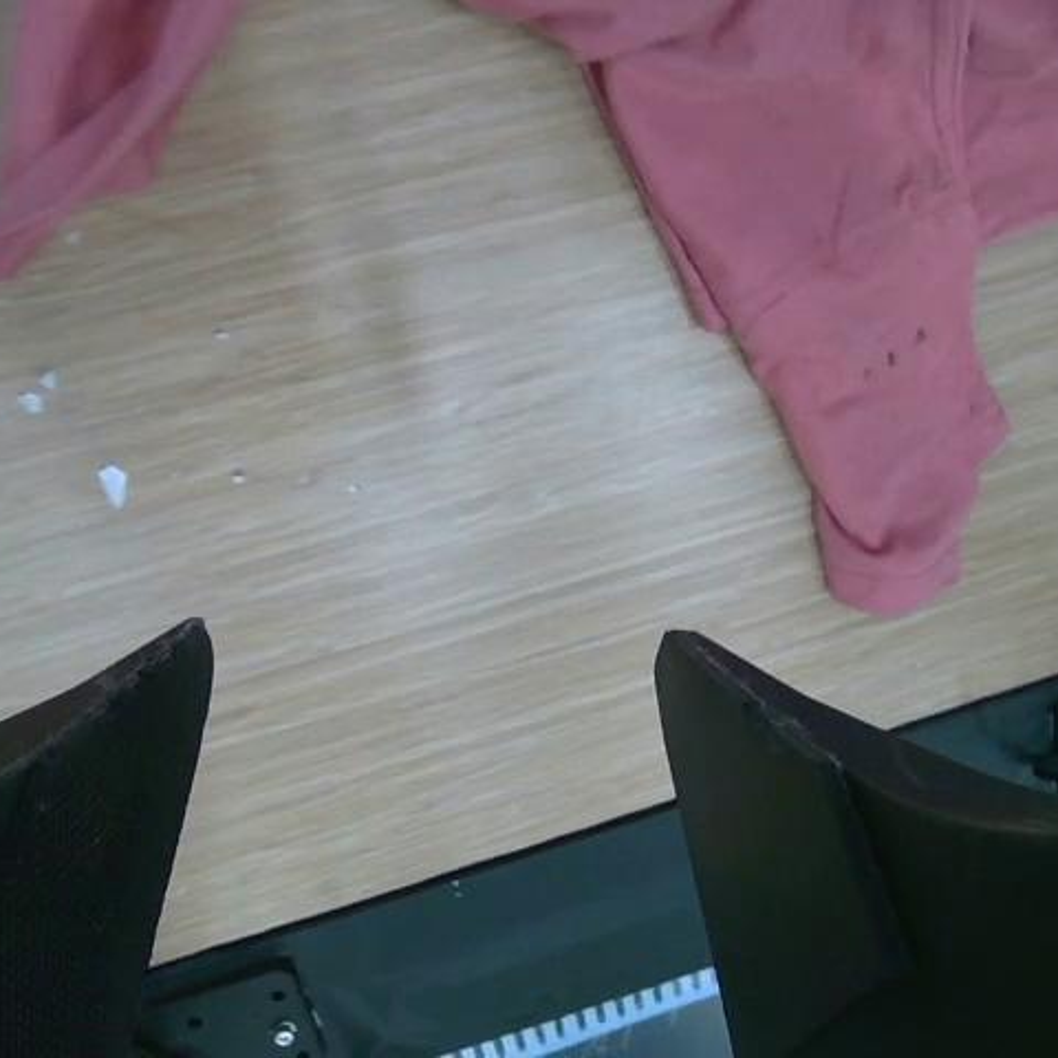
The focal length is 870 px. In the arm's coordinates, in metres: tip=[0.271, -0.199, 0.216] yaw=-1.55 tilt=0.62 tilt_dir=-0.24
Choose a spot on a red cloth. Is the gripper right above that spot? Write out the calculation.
Red cloth: pixel (827, 153)
Spot straight below the gripper: (351, 440)
Offset right in the picture ≈ 0.188 m
Offset up in the picture ≈ 0.110 m
Picture right, in the arm's axes = (cos(yaw), sin(yaw)) = (cos(-1.55), sin(-1.55)) = (0.021, -1.000)
Picture up, in the arm's axes = (-sin(yaw), cos(yaw)) = (1.000, 0.021)
Move = offset right · picture right + offset up · picture up = 0.188 · (0.021, -1.000) + 0.110 · (1.000, 0.021) = (0.114, -0.186) m
Goal = tip + move = (0.271, -0.199) + (0.114, -0.186) = (0.385, -0.385) m
Distance to move = √(0.114² + (-0.186)²) = 0.218 m
Lined up (within 0.02 m)? 0.218 ≥ 0.02, so no
